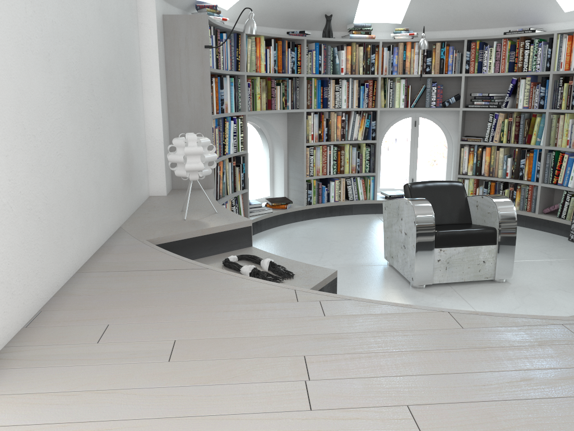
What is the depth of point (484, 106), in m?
5.680
